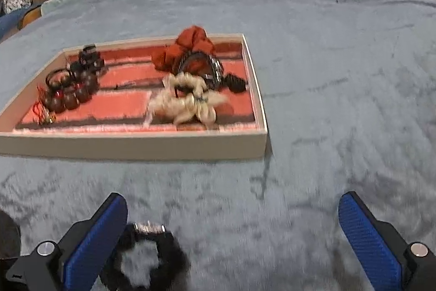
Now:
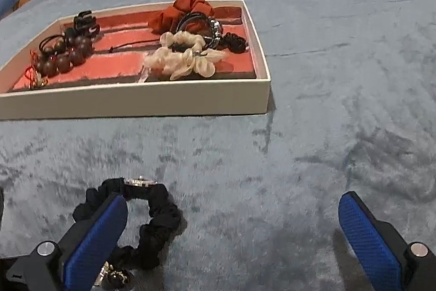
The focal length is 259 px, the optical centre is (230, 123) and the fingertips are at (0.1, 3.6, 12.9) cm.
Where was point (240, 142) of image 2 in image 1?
[239, 189]
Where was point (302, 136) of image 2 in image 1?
[296, 182]
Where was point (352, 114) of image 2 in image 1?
[344, 158]
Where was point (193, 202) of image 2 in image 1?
[196, 246]
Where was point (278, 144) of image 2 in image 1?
[273, 191]
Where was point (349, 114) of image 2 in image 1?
[342, 158]
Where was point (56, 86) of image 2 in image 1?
[64, 124]
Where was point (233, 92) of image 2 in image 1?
[232, 142]
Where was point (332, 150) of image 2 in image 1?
[323, 196]
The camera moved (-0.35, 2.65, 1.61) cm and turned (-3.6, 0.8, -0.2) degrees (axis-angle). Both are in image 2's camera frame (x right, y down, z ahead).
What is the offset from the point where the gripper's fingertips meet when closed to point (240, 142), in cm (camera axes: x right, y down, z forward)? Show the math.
Same point in image 1: (239, 189)
Lens distortion: small
With the camera's turn undone = (239, 189) rotated by (3.6, -0.8, 0.2) degrees = (235, 172)
Shift in y = 172 - 142 = 30 px
Pixels from centre = 172 - 123 = 49 px
Depth = (focal length × move down - pixels from centre × move ahead) / shift = (259 × 2.65 - 49 × 1.61) / 30 = (686.35 - 78.89) / 30 = 607.46 / 30 = 20.2 cm
Right of the camera = (x - centre x) × depth / focal length = (240 - 230) × 20.2 / 259 = 0.8 cm
Down from the camera = (y - centre y) × depth / focal length = (142 - 123) × 20.2 / 259 = 1.5 cm
From the fingertips = (right, down, depth) - fingertips = (0.8, 1.5, 20.2) - (0.1, 3.6, 12.9) = (0.7, -2.1, 7.3) cm
Between the fingers? no
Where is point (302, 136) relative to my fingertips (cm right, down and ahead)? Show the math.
Same point in image 1: (296, 182)
Lens distortion: too large to triangulate
Estimated depth ≈ 19.4 cm
Right of the camera ≈ 5.6 cm
Down from the camera ≈ 1.0 cm
From the fingertips = (right, down, depth) - fingertips = (5.6, 1.0, 19.4) - (0.1, 3.6, 12.9) = (5.5, -2.6, 6.5) cm
Between the fingers? no
